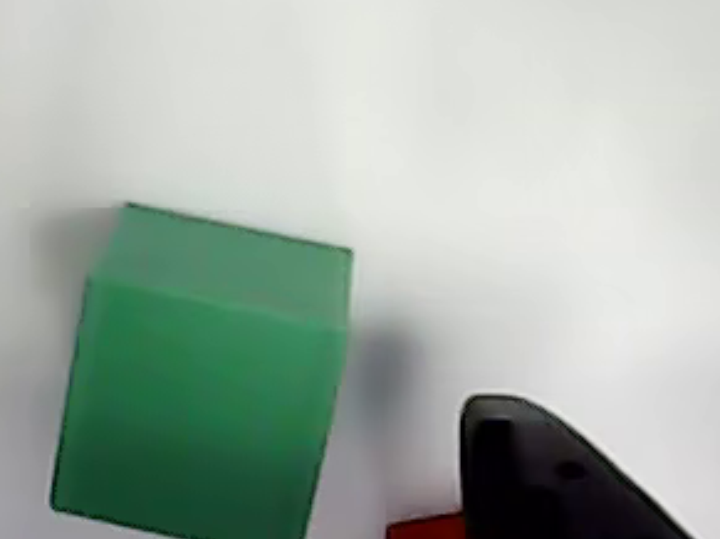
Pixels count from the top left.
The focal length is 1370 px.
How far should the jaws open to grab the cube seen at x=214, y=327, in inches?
Roughly 0.8 inches.
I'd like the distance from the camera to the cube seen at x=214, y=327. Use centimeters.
It's 10.1 centimeters away.
